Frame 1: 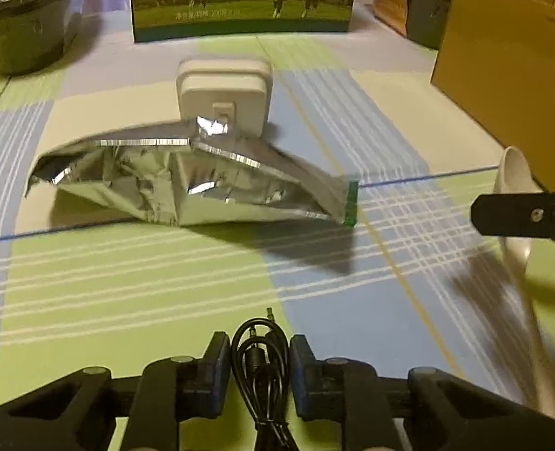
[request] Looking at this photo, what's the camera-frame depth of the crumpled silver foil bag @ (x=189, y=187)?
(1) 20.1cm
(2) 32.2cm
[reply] 1
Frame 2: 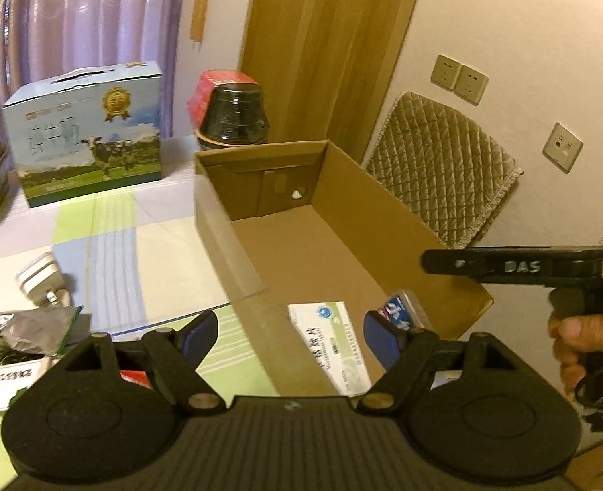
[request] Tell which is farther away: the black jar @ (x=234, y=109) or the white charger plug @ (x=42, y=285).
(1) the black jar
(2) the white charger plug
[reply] 1
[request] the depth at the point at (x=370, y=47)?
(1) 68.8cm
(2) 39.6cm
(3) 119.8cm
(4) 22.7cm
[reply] 1
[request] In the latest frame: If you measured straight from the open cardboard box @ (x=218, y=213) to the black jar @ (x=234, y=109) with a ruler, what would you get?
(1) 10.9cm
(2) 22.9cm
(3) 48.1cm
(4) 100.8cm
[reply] 2
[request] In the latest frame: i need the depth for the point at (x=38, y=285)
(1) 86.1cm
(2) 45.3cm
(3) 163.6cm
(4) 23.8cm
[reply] 4
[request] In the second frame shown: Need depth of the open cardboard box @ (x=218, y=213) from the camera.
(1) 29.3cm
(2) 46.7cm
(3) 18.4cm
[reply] 1
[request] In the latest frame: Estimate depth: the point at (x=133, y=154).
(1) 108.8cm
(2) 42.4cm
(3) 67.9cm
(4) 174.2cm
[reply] 2
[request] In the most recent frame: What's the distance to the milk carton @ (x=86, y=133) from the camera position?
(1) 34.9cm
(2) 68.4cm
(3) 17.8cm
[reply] 1
